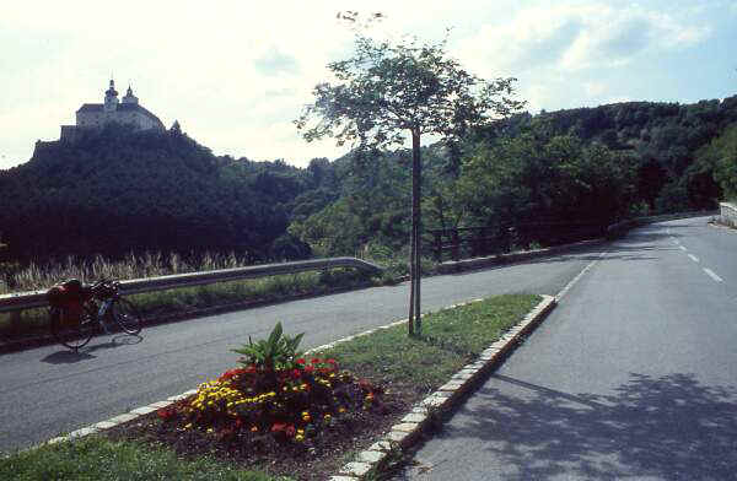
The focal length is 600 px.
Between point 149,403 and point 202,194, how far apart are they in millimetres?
51730

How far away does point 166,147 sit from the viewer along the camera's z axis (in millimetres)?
73062

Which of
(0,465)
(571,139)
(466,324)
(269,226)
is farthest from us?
(269,226)

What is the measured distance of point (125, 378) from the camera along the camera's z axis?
22.9 ft

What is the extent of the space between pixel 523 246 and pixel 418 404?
27.9m

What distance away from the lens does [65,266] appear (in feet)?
42.3

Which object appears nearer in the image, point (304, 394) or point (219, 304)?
point (304, 394)

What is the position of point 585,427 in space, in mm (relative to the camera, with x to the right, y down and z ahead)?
(1795, 1551, 4980)

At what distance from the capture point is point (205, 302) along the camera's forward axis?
12.8 meters

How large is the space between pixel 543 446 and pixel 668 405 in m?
1.70

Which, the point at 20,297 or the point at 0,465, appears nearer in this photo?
the point at 0,465

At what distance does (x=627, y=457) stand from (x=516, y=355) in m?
3.49

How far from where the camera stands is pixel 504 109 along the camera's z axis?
313 inches

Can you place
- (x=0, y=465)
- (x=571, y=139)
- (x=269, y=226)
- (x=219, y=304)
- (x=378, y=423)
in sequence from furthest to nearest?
1. (x=269, y=226)
2. (x=571, y=139)
3. (x=219, y=304)
4. (x=378, y=423)
5. (x=0, y=465)

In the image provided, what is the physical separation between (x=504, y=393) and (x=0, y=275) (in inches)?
397

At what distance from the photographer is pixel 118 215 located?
167ft

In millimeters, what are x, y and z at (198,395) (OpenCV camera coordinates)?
(-1470, 1343, 5199)

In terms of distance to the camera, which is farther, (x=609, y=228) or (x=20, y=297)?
(x=609, y=228)

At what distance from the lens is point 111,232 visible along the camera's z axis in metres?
48.4

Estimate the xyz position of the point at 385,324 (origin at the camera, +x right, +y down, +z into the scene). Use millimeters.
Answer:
(282, 1431, 10234)

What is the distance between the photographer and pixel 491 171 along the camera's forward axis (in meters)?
34.3

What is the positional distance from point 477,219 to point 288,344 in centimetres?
2891

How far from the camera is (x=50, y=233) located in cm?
4747
